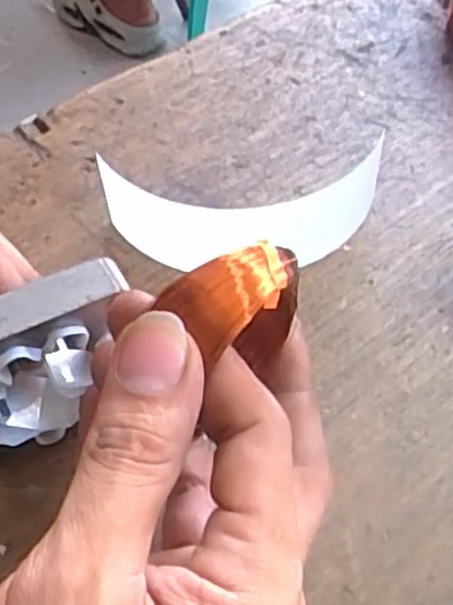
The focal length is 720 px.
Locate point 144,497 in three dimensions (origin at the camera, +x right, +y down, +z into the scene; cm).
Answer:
(-1.7, 4.1, 15.0)

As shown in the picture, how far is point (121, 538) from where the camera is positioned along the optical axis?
0.142 meters

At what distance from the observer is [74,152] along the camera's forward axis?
33.0 cm

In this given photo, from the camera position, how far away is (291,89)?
356 millimetres

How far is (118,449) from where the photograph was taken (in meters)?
0.154

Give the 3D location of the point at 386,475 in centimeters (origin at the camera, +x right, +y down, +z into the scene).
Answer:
(5.4, 5.8, 23.2)

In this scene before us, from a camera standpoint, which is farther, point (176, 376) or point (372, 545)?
point (372, 545)

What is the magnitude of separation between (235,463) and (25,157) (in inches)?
8.32

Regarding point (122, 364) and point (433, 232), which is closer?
point (122, 364)

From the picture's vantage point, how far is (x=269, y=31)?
0.383 meters

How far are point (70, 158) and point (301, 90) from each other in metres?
0.114

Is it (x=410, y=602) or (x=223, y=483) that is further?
(x=410, y=602)

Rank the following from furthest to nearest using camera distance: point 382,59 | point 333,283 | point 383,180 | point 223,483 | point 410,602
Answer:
point 382,59
point 383,180
point 333,283
point 410,602
point 223,483

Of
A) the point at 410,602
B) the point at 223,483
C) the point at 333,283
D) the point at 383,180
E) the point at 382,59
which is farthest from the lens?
the point at 382,59

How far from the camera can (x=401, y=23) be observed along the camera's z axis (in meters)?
0.387

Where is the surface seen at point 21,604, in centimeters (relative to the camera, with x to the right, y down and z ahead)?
(-3.9, 5.7, 13.3)

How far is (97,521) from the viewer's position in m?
0.142

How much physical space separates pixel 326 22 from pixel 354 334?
0.198 m

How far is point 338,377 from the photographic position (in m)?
0.256

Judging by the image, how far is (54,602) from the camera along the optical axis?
132 millimetres

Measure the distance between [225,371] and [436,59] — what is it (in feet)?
0.858

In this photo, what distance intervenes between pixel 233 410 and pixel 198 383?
0.010 meters
